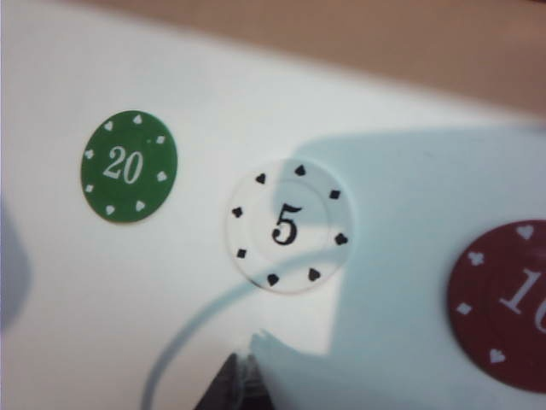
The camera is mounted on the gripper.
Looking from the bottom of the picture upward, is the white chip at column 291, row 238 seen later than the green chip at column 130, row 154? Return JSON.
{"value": "no"}

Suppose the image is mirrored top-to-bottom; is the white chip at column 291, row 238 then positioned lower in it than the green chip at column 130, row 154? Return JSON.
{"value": "no"}

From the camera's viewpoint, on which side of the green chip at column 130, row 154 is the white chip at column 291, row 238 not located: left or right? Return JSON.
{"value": "left"}

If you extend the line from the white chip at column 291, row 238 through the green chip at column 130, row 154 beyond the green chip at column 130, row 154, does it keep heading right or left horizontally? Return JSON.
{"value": "left"}

